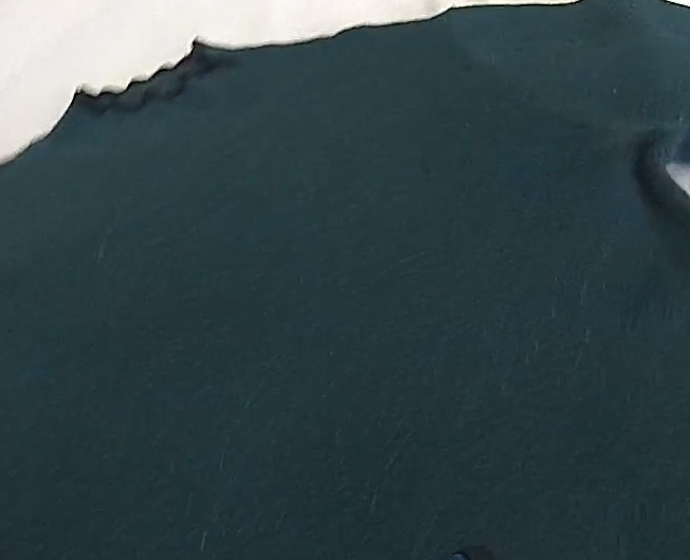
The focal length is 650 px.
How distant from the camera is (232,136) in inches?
12.98

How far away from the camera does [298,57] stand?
37.2 cm

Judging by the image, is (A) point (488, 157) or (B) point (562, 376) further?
(A) point (488, 157)

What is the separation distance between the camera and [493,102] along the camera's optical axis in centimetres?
29.6

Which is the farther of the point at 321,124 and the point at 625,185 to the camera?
the point at 321,124

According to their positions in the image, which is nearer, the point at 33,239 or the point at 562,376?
the point at 562,376

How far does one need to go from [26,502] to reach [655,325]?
23.7cm

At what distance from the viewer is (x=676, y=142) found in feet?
0.86

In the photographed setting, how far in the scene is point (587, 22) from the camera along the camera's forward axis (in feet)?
1.08

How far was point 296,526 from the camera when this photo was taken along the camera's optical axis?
186 millimetres

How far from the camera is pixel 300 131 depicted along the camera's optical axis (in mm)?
317

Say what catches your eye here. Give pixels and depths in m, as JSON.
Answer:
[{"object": "dark green sweater", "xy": [304, 367], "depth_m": 0.225}]

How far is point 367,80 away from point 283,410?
0.627ft

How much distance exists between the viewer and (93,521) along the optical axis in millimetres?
203

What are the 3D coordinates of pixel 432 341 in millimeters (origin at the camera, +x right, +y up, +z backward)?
(30, -20, -220)

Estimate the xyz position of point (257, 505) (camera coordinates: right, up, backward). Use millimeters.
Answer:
(-26, -70, -194)

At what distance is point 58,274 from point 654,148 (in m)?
0.28

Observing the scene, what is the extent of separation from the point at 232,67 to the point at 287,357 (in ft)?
0.75
